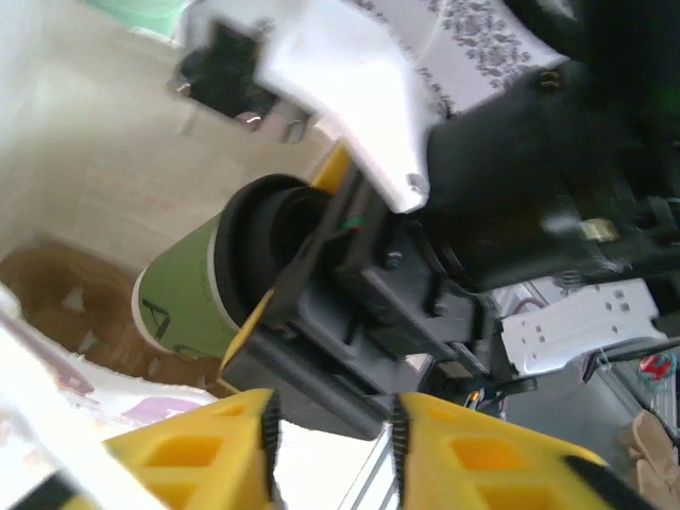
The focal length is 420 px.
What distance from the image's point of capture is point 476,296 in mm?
135

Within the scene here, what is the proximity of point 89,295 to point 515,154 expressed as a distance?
37.8 cm

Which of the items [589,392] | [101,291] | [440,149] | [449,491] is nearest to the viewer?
[449,491]

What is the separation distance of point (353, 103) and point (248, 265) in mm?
79

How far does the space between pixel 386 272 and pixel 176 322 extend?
0.132m

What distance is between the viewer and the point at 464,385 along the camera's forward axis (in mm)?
552

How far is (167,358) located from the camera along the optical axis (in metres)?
0.384

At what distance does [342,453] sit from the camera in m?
0.451

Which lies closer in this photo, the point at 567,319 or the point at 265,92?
the point at 265,92

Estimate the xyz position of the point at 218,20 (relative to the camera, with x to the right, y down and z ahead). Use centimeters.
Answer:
(-2.7, -5.6, 9.7)

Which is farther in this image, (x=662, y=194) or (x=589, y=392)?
(x=589, y=392)

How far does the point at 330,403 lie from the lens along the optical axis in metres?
0.129

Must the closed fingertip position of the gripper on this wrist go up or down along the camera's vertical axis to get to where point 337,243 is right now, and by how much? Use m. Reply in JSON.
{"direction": "up", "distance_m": 0.038}

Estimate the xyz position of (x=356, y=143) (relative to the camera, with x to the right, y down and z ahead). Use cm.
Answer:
(0.6, -2.9, 10.5)

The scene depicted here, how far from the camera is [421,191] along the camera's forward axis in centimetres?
11.4

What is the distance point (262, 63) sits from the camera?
0.100 metres

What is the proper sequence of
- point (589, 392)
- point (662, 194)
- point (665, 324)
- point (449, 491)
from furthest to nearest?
point (589, 392)
point (665, 324)
point (662, 194)
point (449, 491)

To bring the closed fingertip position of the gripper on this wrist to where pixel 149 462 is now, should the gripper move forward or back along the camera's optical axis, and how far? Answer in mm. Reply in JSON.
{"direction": "back", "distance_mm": 27}

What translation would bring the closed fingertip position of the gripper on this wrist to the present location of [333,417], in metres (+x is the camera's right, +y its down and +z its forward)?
(-0.001, 0.016, 0.039)

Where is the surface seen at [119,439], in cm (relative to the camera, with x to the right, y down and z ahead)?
(-3.5, 3.0, 6.8)

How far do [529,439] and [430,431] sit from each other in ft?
0.053

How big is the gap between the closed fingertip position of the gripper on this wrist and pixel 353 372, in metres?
0.025

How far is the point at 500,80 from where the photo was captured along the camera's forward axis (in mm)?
651

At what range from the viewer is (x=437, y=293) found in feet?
0.386

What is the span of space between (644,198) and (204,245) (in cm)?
14.8

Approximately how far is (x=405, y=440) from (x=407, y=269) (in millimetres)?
43

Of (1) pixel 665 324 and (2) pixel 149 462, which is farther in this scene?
(1) pixel 665 324
